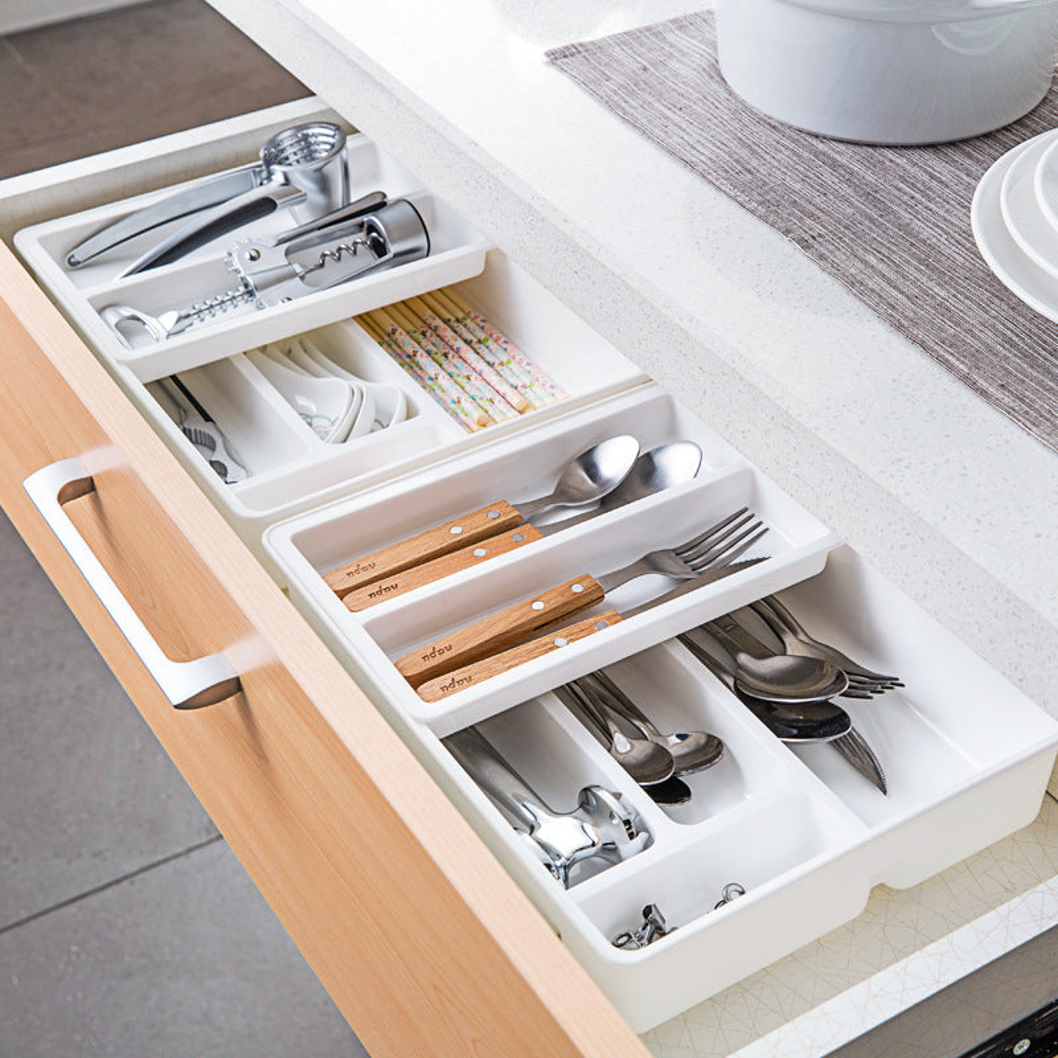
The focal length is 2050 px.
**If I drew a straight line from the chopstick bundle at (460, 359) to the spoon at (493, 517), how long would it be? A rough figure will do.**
~189 mm.

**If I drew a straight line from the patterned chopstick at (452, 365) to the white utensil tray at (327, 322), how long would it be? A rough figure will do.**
~87 mm.

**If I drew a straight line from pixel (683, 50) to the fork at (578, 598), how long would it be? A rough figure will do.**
~302 mm.

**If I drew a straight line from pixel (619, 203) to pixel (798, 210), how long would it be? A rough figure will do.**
~86 mm.

